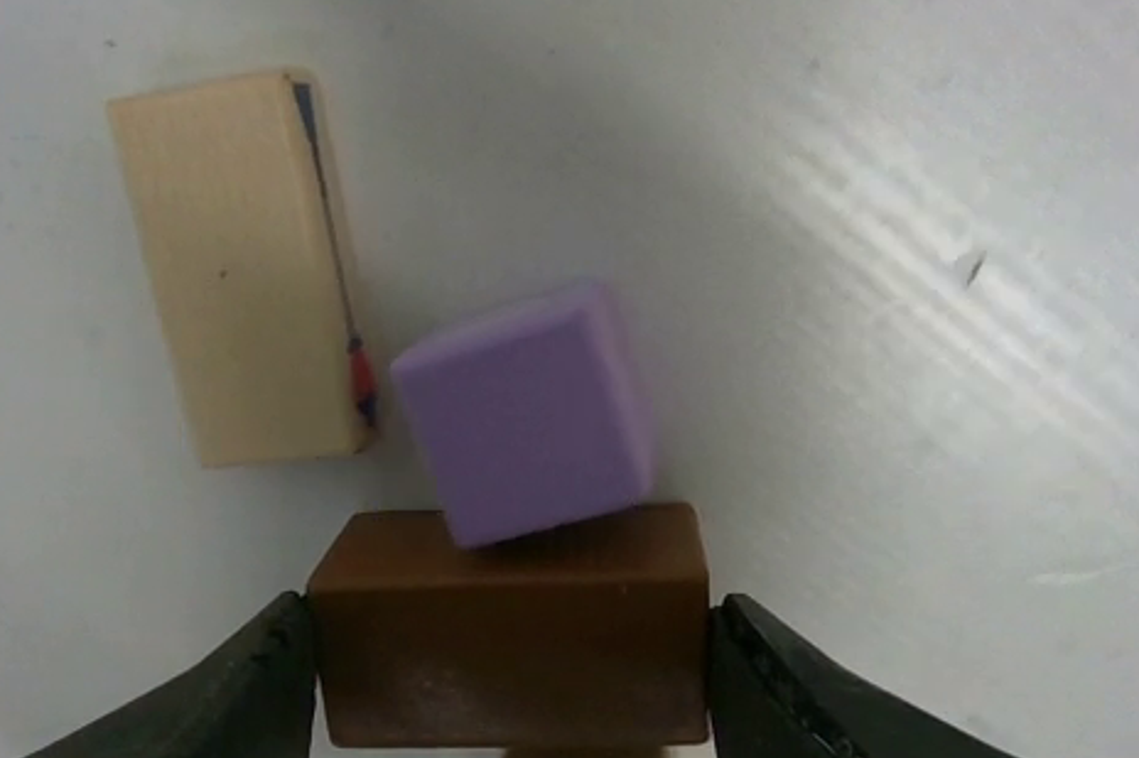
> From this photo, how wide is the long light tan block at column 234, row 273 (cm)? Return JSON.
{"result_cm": 3.0}
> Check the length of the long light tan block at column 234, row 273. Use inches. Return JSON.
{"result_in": 2.3}
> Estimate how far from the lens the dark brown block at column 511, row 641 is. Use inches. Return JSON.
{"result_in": 5.5}
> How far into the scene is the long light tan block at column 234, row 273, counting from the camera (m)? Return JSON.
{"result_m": 0.149}
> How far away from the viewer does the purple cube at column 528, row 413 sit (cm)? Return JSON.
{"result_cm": 13.3}
